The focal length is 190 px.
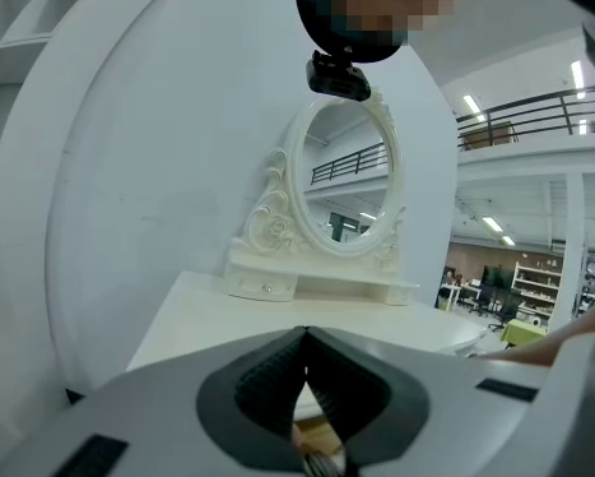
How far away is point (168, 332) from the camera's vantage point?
0.238m

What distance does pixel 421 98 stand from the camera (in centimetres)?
83.8

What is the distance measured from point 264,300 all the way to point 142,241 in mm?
384

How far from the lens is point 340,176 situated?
2.276ft

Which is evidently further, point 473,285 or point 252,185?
point 473,285

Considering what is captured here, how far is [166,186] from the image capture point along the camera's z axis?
1.542 feet

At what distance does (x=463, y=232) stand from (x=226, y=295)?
668.3 centimetres

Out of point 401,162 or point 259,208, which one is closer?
point 259,208

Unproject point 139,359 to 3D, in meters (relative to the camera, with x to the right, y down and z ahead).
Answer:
(-0.185, 0.143, 0.167)

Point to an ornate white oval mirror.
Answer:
(340,177)

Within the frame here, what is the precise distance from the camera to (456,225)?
15.007ft

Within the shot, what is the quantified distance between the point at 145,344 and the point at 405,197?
991mm

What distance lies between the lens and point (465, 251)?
5156 millimetres

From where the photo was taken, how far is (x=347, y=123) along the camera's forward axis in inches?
26.52

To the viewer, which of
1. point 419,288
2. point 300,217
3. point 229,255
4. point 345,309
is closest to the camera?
point 229,255

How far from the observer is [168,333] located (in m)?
0.235

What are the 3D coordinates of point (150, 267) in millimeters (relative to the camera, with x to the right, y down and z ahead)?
(-417, 85, 469)

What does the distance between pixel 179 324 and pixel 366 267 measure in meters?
0.646
